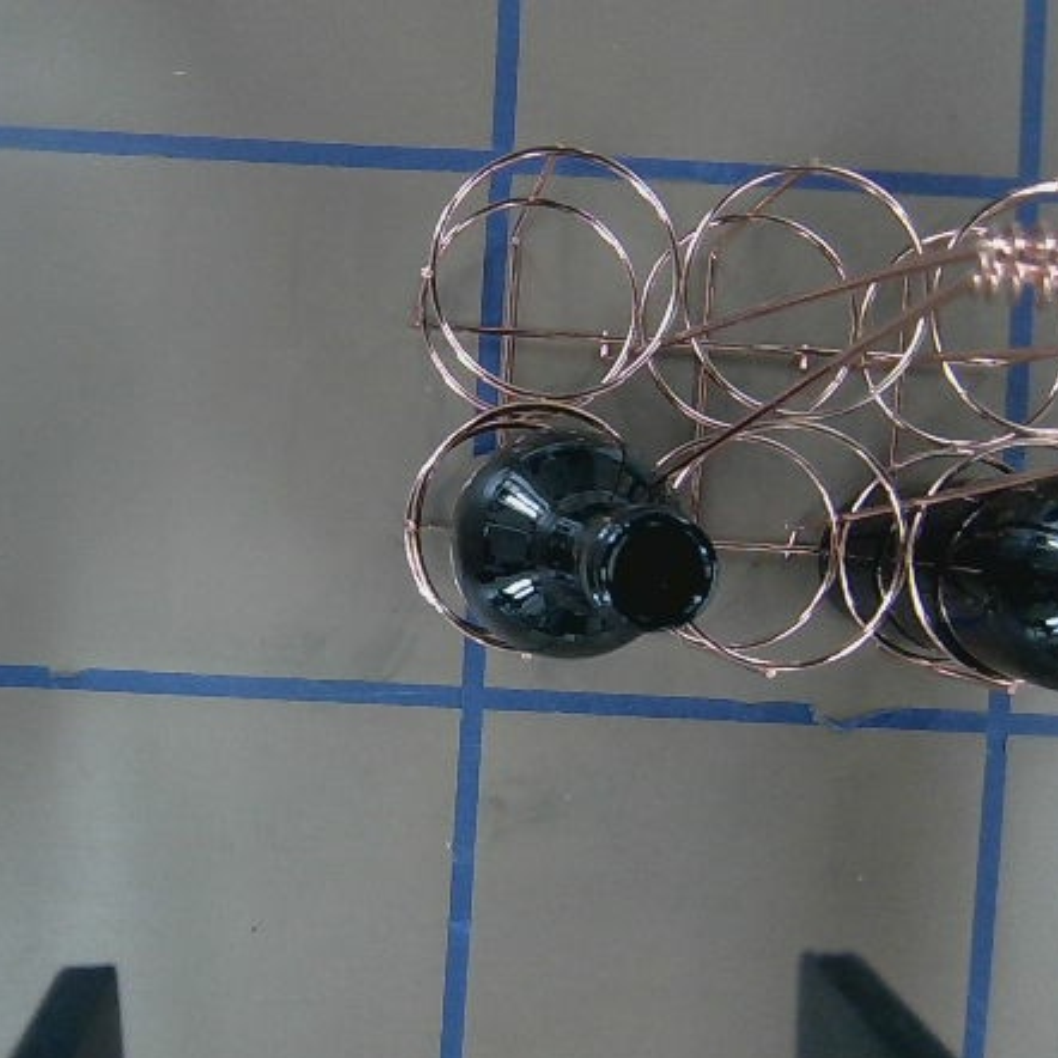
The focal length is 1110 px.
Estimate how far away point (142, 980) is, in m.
0.498
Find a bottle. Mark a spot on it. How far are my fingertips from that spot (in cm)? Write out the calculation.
Where the fingertips would meet: at (452, 983), depth: about 16.0 cm
Bottle: at (580, 561), depth: about 25.6 cm
Forward = object depth - fingertip depth = 25.6 - 16.0 = 9.6 cm
Right of the fingertips: about 3.6 cm
Down from the fingertips: about -6.1 cm
Straight-line distance = sqrt(forward^2 + right^2 + down^2) = sqrt(9.6^2 + 3.6^2 + (-6.1)^2) = 11.9 cm
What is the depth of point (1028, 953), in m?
0.499
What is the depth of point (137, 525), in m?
0.492
